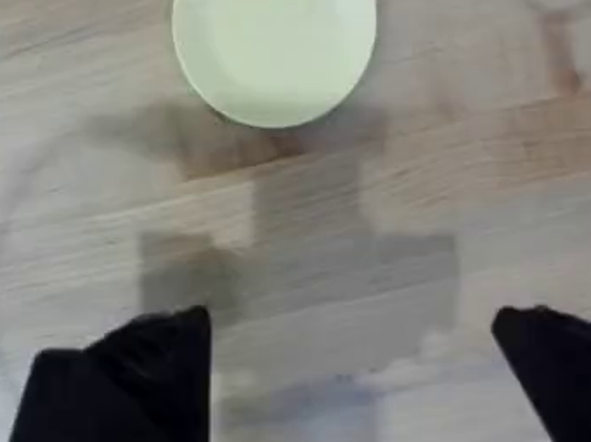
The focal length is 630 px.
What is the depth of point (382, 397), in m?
0.394
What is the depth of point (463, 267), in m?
0.382
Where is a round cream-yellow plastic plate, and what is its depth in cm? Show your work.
Position in the image: (274, 16)
Opposite edges: (175, 43), (373, 43)
Span in the image = 373 - 175 = 198 px
Actual span: about 11.2 cm
Distance from the camera = focal length * actual span / span in the image = 630 * 11.2 / 198 = 35.6 cm
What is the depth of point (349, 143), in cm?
37.2
